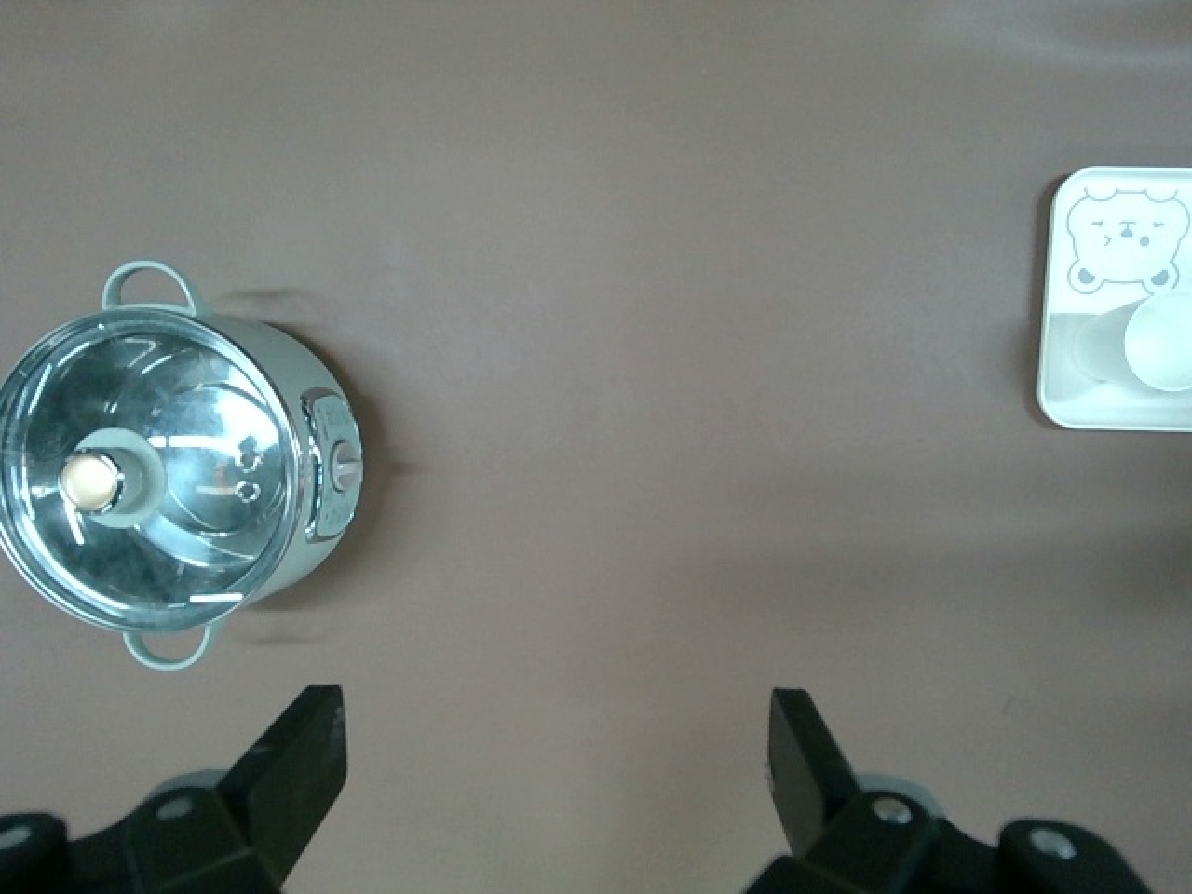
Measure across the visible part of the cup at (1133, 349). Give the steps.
Physical span ~ 6.1 cm
Edges: (1133, 304), (1133, 384)
Span in the image = 384 - 304 = 80 px
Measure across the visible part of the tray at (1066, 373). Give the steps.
Physical span ~ 22.6 cm
Edges: (1113, 166), (1113, 431)
Span in the image = 431 - 166 = 265 px
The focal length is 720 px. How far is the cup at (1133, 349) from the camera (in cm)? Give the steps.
Distance from the camera = focal length * physical span / span in the image = 720 * 6.1 / 80 = 54.9 cm
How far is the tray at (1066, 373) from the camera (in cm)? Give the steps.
Distance from the camera = focal length * physical span / span in the image = 720 * 22.6 / 265 = 61.4 cm
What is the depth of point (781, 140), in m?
0.622
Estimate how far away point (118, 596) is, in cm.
55.1
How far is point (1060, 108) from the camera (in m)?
0.612
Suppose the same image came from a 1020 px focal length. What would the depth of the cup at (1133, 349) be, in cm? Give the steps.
Distance from the camera = focal length * physical span / span in the image = 1020 * 6.1 / 80 = 77.8 cm
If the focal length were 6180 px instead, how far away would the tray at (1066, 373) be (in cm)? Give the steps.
Distance from the camera = focal length * physical span / span in the image = 6180 * 22.6 / 265 = 527.0 cm
